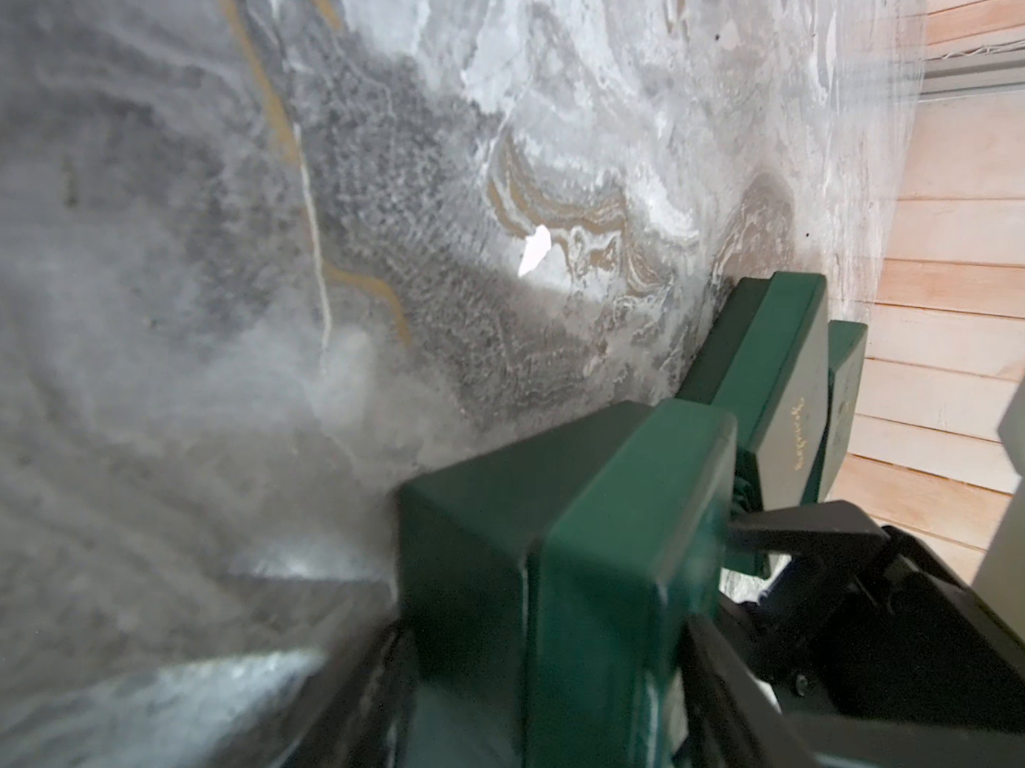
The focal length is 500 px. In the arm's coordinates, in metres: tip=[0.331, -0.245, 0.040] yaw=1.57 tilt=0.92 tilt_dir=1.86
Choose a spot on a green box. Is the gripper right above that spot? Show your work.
Green box: pixel (587, 557)
Where the gripper would land: (547, 640)
Offset right in the picture ≈ -0.007 m, after correcting for the viewing angle (in raw pixels, the point is right of the landing spot)
Offset up in the picture ≈ 0.027 m
Picture right, in the arm's axes = (cos(yaw), sin(yaw)) = (cos(1.57), sin(1.57)) = (0.001, 1.000)
Picture up, in the arm's axes = (-sin(yaw), cos(yaw)) = (-1.000, 0.001)
Move = offset right * picture right + offset up * picture up = -0.007 * (0.001, 1.000) + 0.027 * (-1.000, 0.001) = (-0.027, -0.007) m
Goal = tip + move = (0.331, -0.245) + (-0.027, -0.007) = (0.304, -0.252) m
Distance to move = sqrt((-0.027)^2 + (-0.007)^2) = 0.028 m
Lined up (within 0.02 m)? 0.028 >= 0.02, so no
